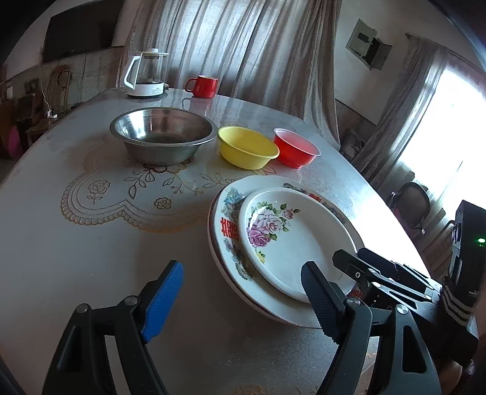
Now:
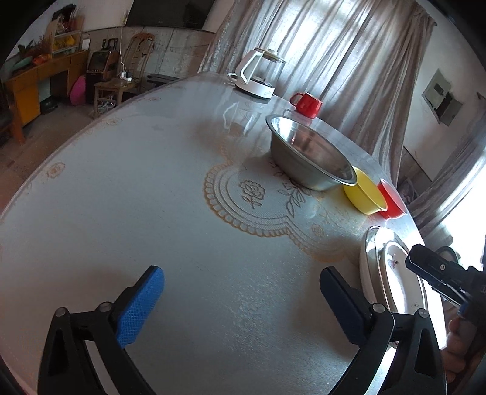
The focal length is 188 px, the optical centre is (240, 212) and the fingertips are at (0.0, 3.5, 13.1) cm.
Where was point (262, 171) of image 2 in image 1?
[116, 167]
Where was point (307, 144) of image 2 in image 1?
[166, 123]
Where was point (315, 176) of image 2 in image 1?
[161, 152]
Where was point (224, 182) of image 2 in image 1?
[76, 189]
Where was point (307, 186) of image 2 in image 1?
[162, 163]
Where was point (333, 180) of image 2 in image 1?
[183, 148]
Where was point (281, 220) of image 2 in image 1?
[118, 205]
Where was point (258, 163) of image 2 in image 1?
[115, 161]
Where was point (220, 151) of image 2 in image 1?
[82, 164]
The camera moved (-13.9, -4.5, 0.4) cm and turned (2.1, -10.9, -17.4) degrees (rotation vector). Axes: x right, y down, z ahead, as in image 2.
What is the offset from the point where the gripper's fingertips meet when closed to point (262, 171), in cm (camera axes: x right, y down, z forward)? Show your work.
In image 1: (116, 167)
Lens distortion: too large to triangulate
Depth by eye: about 24.5 cm
Right of the camera: about 2.9 cm
Down from the camera: about -5.5 cm
From the fingertips = (right, down, depth) - fingertips = (2.9, -5.5, 24.5) - (0.0, 3.5, 13.1) = (2.9, -9.0, 11.4) cm
Would the fingertips close on that exact spot? no
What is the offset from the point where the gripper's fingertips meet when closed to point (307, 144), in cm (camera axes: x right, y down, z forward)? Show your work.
In image 1: (166, 123)
Lens distortion: too large to triangulate
Depth by eye: about 30.1 cm
Right of the camera: about 11.8 cm
Down from the camera: about -12.1 cm
From the fingertips = (right, down, depth) - fingertips = (11.8, -12.1, 30.1) - (0.0, 3.5, 13.1) = (11.8, -15.6, 17.0) cm
Would the fingertips close on that exact spot? no
